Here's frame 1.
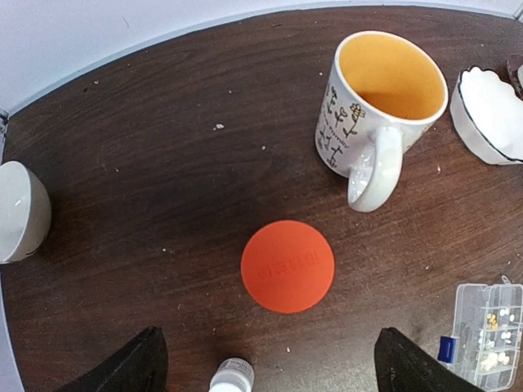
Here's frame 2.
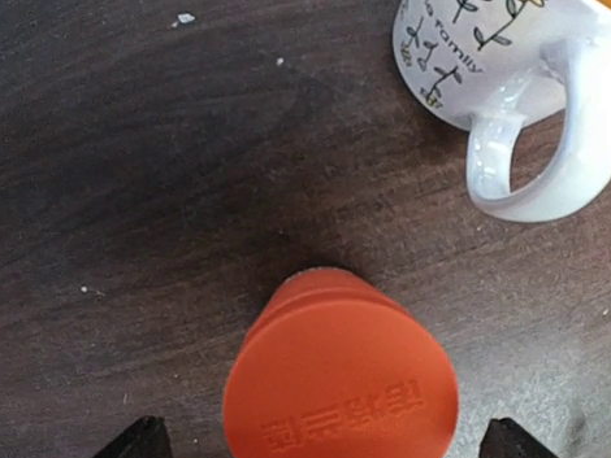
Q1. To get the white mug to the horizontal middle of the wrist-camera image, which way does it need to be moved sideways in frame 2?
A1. left

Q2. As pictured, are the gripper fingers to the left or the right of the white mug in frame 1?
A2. left

